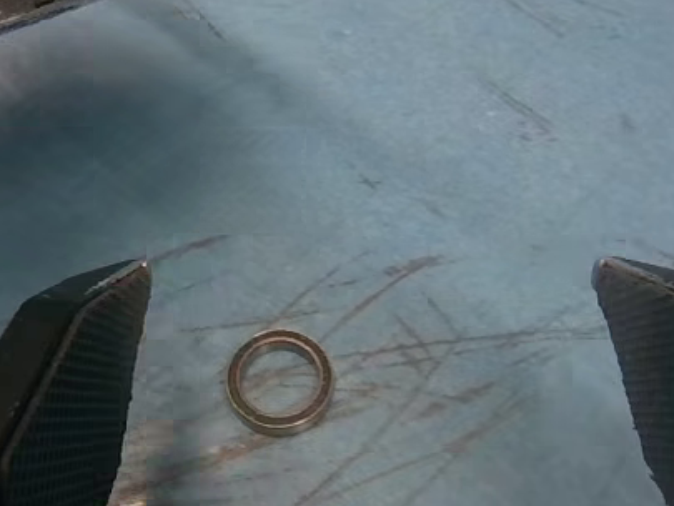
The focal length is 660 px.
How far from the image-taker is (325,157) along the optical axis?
0.168 m

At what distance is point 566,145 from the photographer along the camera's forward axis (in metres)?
0.178

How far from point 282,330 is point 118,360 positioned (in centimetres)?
4.6

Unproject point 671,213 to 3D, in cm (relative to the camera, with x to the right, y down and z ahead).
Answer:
(8.2, -1.0, 16.5)

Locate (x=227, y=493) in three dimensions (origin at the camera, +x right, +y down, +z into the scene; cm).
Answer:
(-1.9, 4.2, 11.7)

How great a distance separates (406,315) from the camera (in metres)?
0.142

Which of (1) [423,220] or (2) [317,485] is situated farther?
(1) [423,220]

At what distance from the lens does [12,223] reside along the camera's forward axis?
5.82 inches

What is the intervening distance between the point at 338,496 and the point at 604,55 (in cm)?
15.7

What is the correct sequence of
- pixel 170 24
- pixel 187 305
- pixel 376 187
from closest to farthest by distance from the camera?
1. pixel 187 305
2. pixel 376 187
3. pixel 170 24

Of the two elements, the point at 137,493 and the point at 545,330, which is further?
the point at 545,330

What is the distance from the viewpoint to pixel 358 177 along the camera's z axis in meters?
0.164

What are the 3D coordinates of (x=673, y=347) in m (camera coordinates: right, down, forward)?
(0.042, 0.012, 0.085)

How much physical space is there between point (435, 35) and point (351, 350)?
0.374ft

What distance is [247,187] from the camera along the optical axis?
0.160 metres

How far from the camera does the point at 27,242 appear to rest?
0.145m

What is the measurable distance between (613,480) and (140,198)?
0.115 meters

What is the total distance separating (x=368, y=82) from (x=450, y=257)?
6.3cm

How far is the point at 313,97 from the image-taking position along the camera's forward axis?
0.181 m

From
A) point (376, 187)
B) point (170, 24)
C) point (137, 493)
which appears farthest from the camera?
point (170, 24)

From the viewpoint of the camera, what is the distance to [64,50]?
0.186m

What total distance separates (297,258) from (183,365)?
1.36 inches

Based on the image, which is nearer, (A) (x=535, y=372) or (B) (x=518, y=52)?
(A) (x=535, y=372)
